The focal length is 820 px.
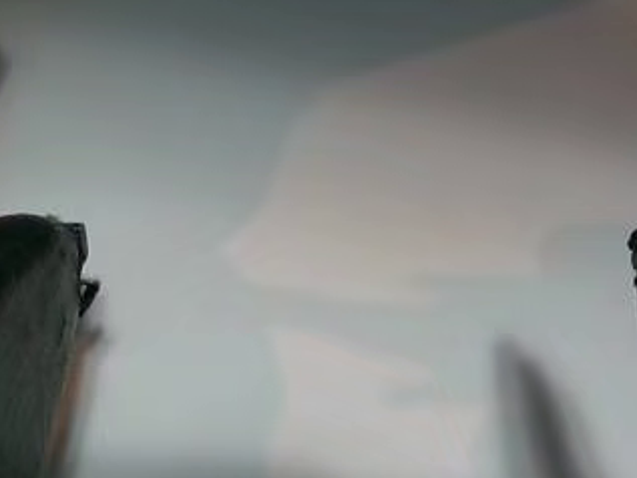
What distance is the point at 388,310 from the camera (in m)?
0.144

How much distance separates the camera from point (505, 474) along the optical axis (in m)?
0.133

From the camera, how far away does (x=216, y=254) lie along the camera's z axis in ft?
0.449

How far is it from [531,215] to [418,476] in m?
0.068

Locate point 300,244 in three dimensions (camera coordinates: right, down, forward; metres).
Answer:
(-0.003, 0.001, 0.145)

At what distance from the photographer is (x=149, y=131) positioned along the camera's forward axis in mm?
146

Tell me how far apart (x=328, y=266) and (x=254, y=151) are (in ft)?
0.088

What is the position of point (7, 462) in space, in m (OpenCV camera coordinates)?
(-0.029, 0.021, 0.077)

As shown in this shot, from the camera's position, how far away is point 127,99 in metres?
0.148

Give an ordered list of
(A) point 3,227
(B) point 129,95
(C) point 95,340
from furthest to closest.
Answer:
1. (B) point 129,95
2. (C) point 95,340
3. (A) point 3,227

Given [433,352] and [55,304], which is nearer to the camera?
[55,304]

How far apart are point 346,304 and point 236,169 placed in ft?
0.105

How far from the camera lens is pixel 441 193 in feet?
0.548

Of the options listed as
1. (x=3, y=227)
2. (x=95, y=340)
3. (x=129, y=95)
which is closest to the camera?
(x=3, y=227)

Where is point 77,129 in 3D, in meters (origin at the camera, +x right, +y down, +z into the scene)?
(-0.042, -0.019, 0.139)

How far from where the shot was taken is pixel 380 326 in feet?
0.464

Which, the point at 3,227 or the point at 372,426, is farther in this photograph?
the point at 372,426

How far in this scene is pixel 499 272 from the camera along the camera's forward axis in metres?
0.160

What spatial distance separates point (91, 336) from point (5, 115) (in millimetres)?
44

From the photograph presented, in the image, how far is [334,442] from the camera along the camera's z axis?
125mm

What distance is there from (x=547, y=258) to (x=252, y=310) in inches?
2.65

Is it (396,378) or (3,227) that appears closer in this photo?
(3,227)
